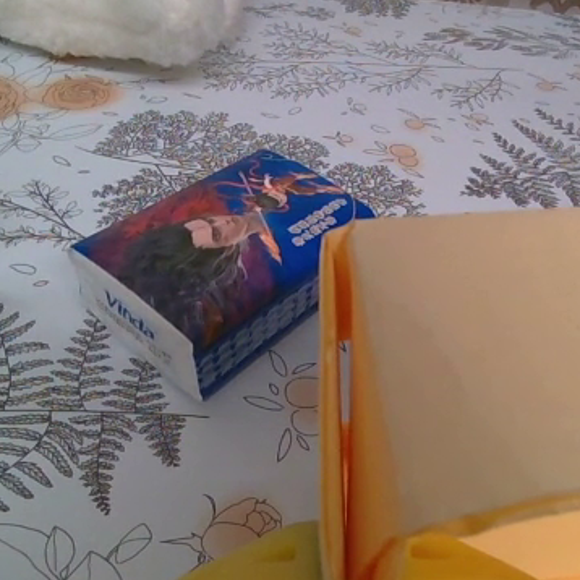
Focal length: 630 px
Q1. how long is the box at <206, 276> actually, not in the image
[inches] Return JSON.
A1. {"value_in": 3.0}

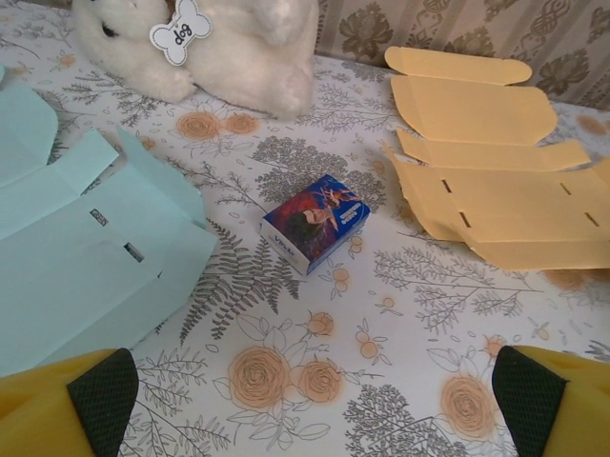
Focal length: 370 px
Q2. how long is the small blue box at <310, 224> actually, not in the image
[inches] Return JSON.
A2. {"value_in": 3.0}

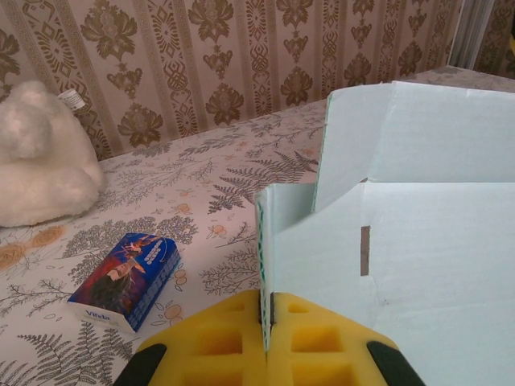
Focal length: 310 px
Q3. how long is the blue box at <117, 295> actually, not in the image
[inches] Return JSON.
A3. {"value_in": 3.0}

